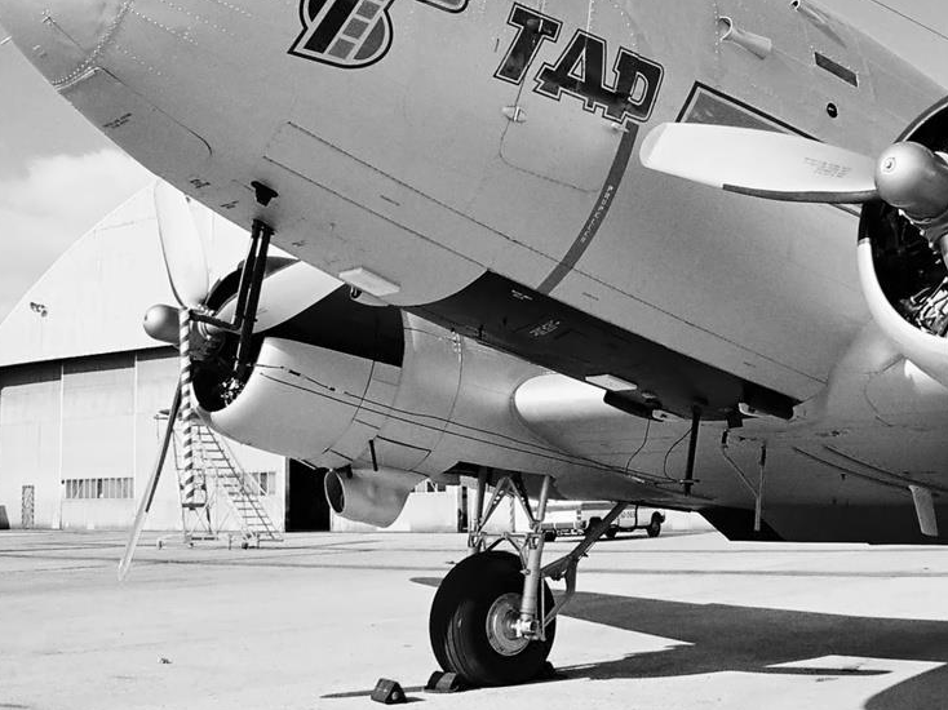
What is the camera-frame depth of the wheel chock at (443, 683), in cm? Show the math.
Edges: (424, 687), (468, 687)
Physical size across the view ~ 32.7 cm
Apparent size = 468 - 424 = 44 px
Focal length ~ 1220 px
Depth = focal length * physical size / apparent size = 1220 * 32.7 / 44 = 906.7 cm
